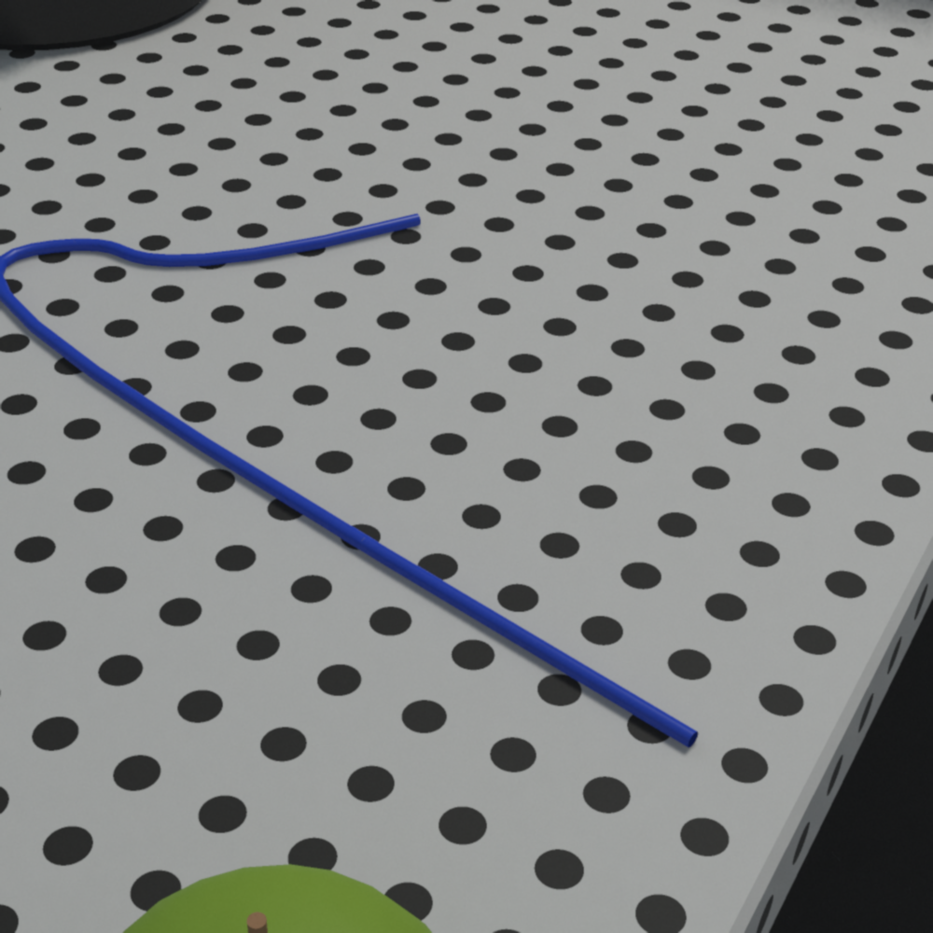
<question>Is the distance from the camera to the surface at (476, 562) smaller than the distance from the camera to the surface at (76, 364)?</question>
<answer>Yes.</answer>
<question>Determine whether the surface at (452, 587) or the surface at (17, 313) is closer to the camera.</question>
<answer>The surface at (452, 587).</answer>
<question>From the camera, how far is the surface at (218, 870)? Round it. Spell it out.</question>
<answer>Twenty-nine centimetres.</answer>
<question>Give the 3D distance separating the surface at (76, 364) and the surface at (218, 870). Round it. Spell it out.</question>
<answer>Seventeen centimetres.</answer>
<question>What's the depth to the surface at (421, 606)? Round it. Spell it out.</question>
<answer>Thirty-five centimetres.</answer>
